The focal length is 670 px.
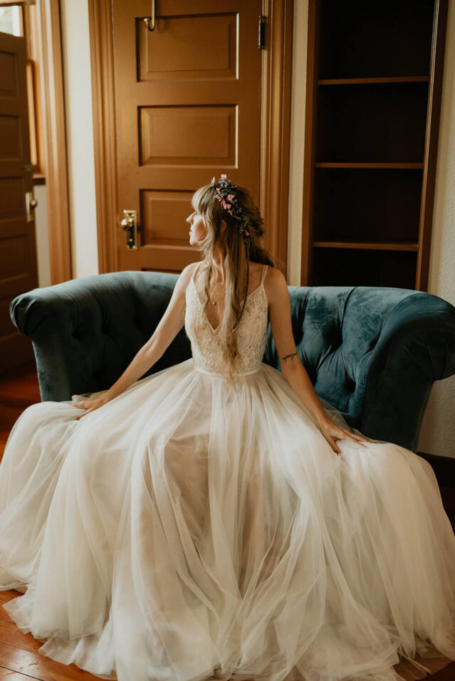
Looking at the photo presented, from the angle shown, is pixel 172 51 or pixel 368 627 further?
pixel 172 51

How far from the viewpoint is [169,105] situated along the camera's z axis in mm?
3185

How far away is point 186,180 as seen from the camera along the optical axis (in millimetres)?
3244

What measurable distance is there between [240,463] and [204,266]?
67 cm

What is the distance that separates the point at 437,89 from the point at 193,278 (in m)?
1.26

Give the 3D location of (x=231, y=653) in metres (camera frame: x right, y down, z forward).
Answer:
(0.01, 0.82, 1.74)

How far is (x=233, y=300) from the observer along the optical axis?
2.10 m

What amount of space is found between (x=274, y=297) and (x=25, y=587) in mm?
1223

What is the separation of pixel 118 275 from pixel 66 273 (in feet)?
2.76

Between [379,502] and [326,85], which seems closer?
[379,502]

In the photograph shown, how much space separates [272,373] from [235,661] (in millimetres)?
905

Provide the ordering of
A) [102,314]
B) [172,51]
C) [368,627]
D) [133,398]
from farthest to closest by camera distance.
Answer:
[172,51] → [102,314] → [133,398] → [368,627]

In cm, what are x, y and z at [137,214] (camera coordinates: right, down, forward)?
(-45, -64, 337)

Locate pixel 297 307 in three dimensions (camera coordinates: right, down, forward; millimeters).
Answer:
(274, -127, 2590)

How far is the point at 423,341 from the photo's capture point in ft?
6.50

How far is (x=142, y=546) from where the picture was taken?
69.5 inches

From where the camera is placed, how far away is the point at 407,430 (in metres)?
2.06

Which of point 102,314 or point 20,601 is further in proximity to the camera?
point 102,314

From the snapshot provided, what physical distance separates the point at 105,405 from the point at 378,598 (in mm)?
1016

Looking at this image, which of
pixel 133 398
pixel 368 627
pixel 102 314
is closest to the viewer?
pixel 368 627

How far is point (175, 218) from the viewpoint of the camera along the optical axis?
10.9ft

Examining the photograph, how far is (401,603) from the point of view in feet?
5.79

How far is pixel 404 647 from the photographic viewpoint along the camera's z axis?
70.4 inches
